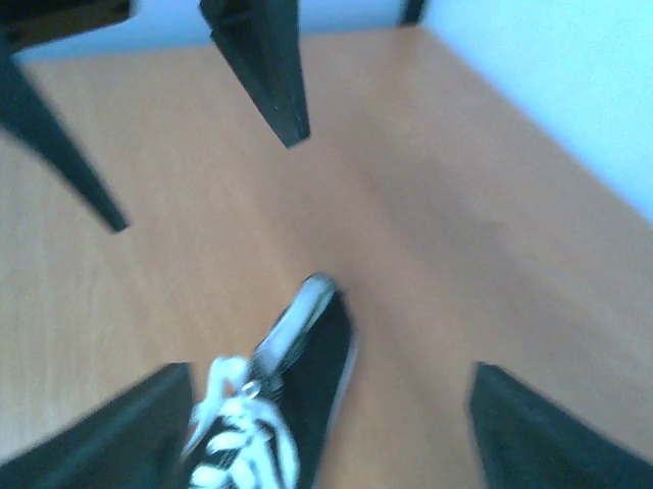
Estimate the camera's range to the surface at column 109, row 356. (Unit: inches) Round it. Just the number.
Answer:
11
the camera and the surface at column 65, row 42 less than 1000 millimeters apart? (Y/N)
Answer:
Y
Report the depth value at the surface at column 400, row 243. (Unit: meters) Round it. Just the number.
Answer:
0.39
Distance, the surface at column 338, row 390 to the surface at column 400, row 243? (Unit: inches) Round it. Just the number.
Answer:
7
